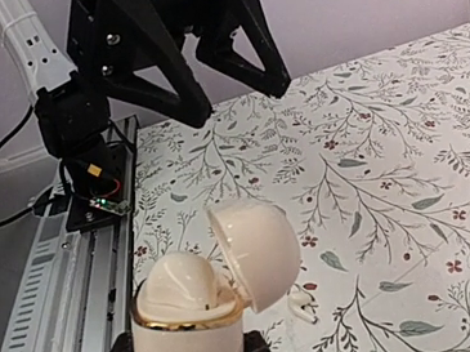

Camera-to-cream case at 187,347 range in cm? Approx. 7.2cm
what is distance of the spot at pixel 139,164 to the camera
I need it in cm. Approx. 60.6cm
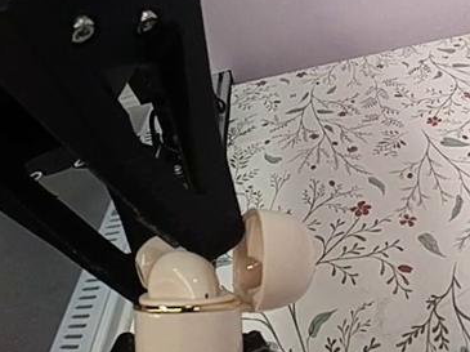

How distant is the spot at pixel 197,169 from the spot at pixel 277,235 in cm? Approx. 2.8cm
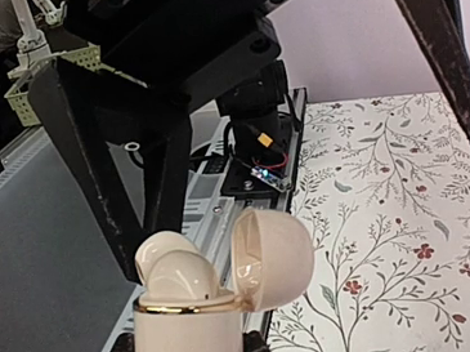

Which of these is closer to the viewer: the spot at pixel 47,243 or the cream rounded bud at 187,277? The cream rounded bud at 187,277
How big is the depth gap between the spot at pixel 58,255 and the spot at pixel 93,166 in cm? Approx. 34.3cm
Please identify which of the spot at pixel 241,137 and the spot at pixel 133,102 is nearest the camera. The spot at pixel 133,102
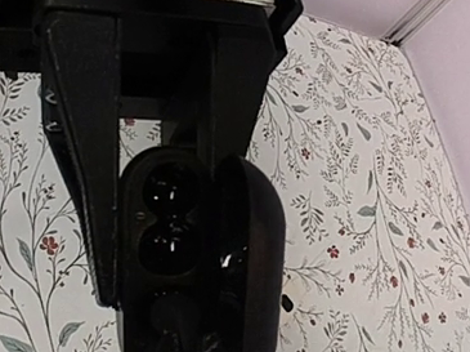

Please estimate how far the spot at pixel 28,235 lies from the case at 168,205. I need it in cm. Approx. 28.7cm
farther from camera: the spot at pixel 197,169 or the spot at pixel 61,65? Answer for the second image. The spot at pixel 197,169
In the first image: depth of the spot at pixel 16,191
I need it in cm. Approx. 63.4cm
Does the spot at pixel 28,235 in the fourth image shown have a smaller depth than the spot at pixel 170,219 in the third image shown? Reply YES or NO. NO
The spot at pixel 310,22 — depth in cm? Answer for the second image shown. Approx. 69.2cm
